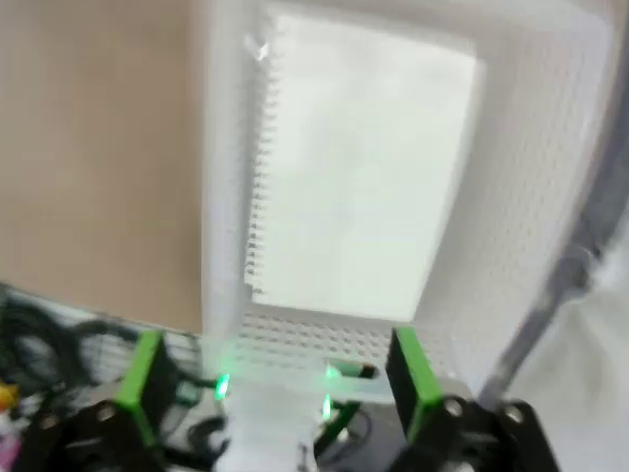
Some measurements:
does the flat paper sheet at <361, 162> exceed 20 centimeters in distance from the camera yes
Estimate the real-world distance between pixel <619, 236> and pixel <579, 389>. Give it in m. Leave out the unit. 0.593
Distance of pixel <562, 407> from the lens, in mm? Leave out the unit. 1209
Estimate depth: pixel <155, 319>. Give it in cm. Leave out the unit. 34.7
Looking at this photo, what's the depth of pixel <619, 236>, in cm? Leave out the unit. 113.2
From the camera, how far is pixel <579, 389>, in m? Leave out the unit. 1.147
